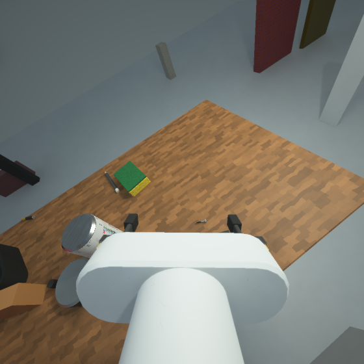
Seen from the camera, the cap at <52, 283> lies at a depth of 348 mm.
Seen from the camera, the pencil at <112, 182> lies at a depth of 486 mm.
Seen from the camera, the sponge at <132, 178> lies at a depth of 440 mm.
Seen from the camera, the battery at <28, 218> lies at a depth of 510 mm.
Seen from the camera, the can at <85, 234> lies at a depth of 265 mm.
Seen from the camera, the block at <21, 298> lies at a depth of 320 mm.
